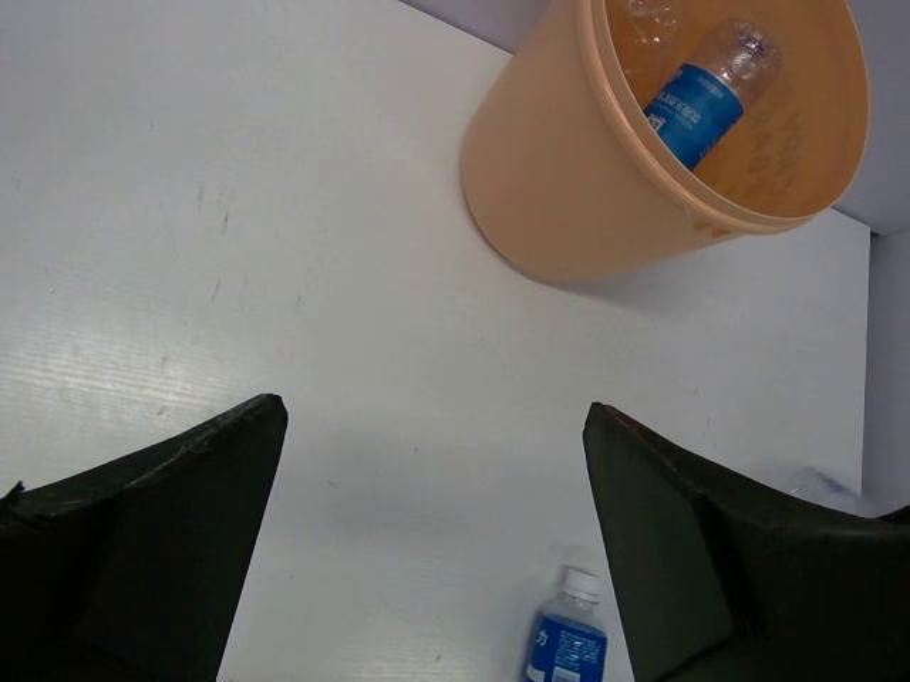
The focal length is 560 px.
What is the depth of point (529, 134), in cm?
39.2
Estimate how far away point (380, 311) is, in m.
0.489
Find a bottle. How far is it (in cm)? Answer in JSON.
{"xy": [734, 64], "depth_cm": 41.8}
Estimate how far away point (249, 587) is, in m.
0.426
